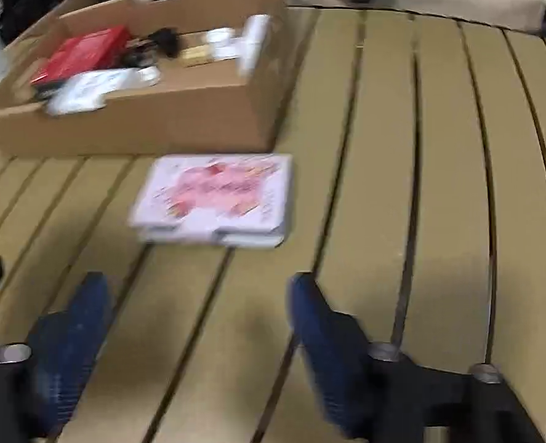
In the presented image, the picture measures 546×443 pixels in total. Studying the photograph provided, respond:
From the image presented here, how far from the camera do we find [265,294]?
0.233 m

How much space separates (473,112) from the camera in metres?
0.285

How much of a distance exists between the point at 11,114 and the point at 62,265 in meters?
0.155

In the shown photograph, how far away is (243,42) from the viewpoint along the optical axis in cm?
36.5

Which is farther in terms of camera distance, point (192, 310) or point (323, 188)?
point (323, 188)

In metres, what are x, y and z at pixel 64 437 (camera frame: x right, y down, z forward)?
(-0.123, 0.144, 0.188)

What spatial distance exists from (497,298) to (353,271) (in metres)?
0.098

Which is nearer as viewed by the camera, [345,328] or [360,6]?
[345,328]

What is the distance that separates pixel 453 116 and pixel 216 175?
0.667ft

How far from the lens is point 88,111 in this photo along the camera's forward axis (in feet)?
0.872

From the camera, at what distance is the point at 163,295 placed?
0.240m

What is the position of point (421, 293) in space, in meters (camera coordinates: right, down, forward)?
(0.092, 0.045, 0.217)

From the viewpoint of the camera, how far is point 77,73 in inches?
13.71

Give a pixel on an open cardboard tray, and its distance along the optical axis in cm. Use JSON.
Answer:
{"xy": [144, 127], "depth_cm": 27.3}

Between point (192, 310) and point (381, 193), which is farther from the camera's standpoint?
point (381, 193)

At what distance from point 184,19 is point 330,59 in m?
0.185

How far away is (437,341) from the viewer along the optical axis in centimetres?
20.0

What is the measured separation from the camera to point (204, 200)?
0.250 meters
